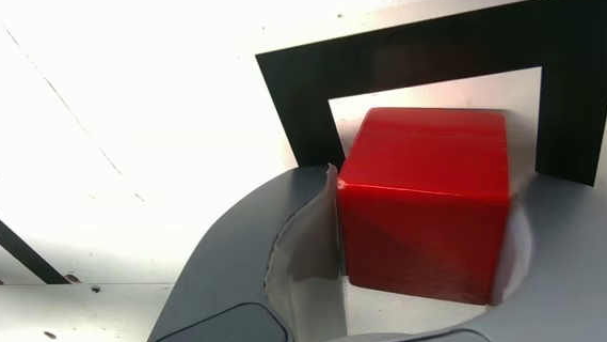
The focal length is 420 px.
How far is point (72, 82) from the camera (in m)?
0.14
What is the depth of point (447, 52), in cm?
11.4
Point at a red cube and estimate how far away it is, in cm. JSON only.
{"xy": [425, 175], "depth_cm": 10.0}
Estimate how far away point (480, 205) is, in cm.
9.4
